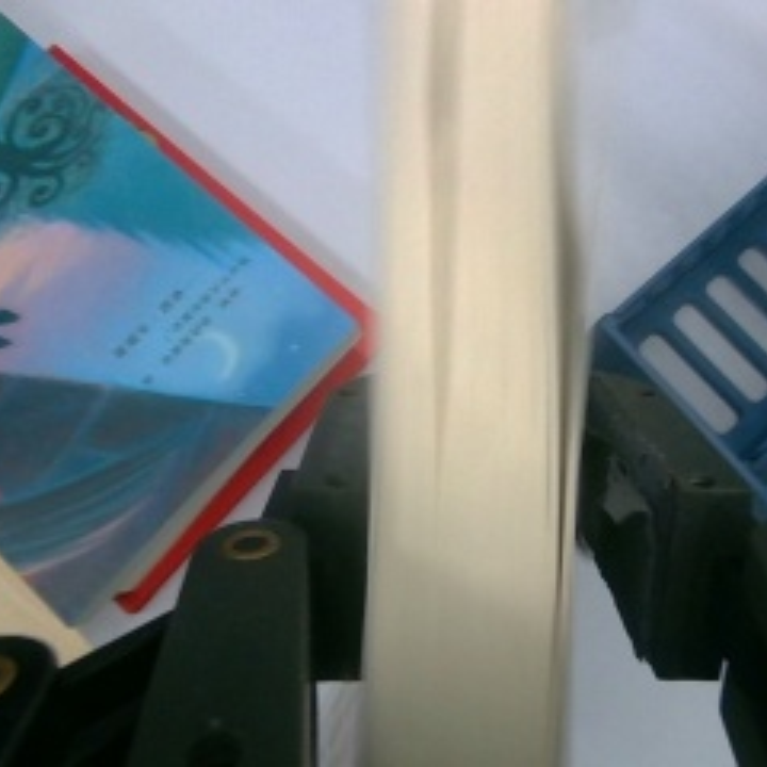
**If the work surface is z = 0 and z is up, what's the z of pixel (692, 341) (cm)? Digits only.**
0.0

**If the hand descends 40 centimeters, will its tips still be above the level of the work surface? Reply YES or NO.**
NO

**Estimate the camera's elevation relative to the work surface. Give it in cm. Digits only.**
32.7

